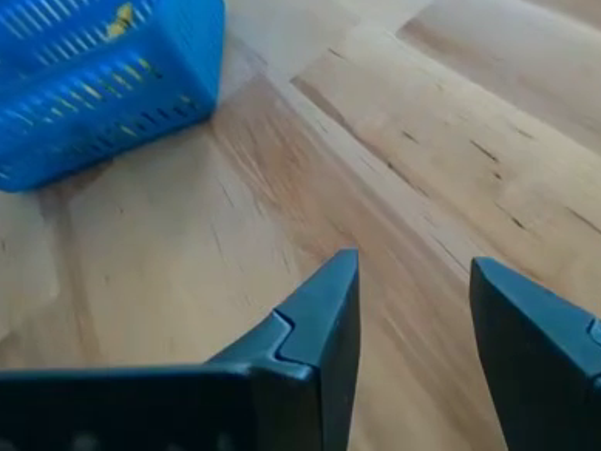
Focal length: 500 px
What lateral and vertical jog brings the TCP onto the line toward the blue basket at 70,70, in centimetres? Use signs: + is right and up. -13.0, +3.1
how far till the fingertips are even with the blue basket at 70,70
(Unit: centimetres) 10.1
